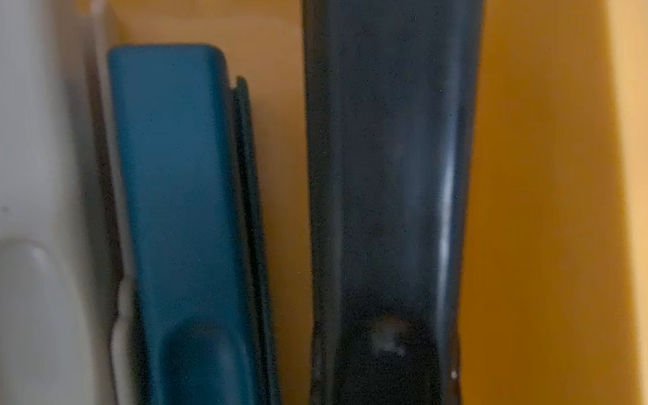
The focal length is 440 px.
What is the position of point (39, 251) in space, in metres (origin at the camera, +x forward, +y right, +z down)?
(0.083, -0.047, 0.009)

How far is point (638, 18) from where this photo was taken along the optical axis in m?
0.06

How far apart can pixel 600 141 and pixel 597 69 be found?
1.1cm

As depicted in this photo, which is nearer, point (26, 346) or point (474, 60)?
point (474, 60)

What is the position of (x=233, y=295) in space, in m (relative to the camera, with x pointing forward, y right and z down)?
(0.088, -0.017, 0.017)

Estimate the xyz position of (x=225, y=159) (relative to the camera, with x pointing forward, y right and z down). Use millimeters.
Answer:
(92, -18, -7)

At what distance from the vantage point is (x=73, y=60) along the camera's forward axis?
0.09 m

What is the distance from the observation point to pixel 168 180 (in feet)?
0.30

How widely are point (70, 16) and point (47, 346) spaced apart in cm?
5.8

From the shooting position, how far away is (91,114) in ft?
0.32

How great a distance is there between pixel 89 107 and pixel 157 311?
0.04 meters

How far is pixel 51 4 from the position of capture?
0.09m

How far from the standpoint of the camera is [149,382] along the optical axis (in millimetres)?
88

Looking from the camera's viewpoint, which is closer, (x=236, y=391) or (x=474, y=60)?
(x=474, y=60)

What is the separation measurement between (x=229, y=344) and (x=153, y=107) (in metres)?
0.04

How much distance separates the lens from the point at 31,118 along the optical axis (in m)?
0.09

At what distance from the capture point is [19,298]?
0.08 metres

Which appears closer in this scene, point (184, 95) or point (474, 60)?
point (474, 60)

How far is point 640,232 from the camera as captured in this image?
0.207 ft

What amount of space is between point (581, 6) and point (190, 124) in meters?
0.07
